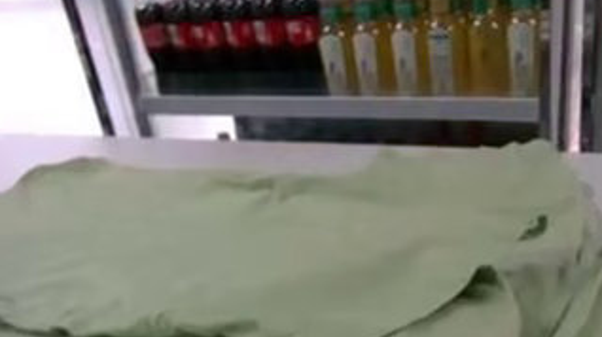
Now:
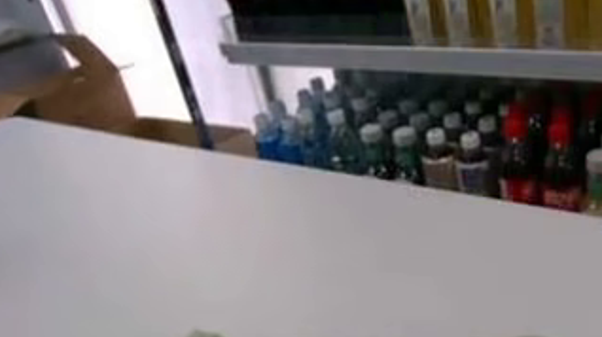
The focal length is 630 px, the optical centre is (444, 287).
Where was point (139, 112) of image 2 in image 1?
out of view
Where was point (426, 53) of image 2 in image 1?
[337, 102]
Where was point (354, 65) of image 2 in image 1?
[272, 112]
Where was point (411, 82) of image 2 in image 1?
[314, 133]
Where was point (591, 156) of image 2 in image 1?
hidden
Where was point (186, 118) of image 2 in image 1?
hidden
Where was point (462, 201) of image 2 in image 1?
[444, 149]
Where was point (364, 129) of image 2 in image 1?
hidden
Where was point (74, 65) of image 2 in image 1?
out of view
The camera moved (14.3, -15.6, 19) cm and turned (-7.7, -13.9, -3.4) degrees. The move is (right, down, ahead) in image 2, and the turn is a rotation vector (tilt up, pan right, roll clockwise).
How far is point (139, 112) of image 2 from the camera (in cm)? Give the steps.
Same point in image 1: out of view, so can't triangulate
Depth by eye ≈ 267.0 cm
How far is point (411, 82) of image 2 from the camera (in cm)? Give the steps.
Same point in image 1: (314, 133)
Lens distortion: small
With the camera's turn undone = (314, 133) rotated by (7.7, 13.9, 3.4) degrees = (479, 40)
Shift in x = 479 - 411 = 68 px
Pixels from centre = 479 - 444 = 35 px
Depth = (focal length × move right - pixels from centre × move ahead) / shift = (630 × 14.3 - 35 × 19) / 68 = (9009 - 665) / 68 = 8344 / 68 = 122.7 cm
